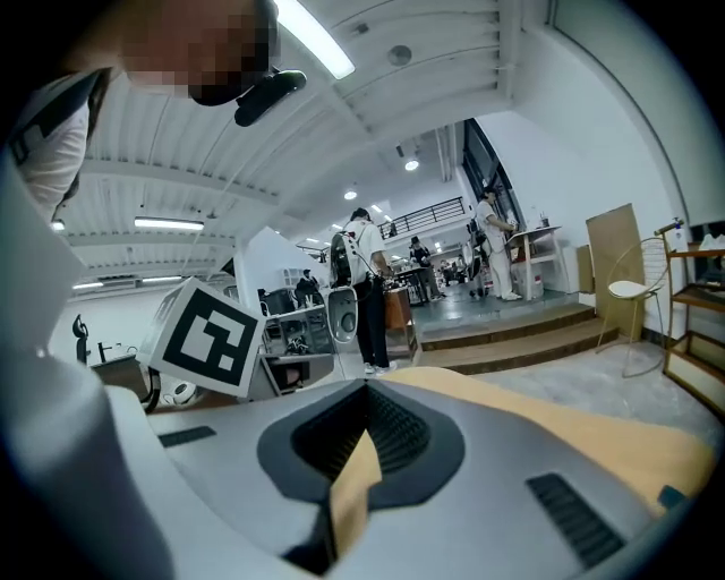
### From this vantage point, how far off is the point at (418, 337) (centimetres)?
Somewhere near 194.1 centimetres.

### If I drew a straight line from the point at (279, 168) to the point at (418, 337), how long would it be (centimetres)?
About 305.6 centimetres, straight-line.

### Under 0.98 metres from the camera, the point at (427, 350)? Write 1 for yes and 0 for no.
0

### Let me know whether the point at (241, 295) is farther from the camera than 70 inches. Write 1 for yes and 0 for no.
1

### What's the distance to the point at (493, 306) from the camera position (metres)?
I'd estimate 1.843 metres.

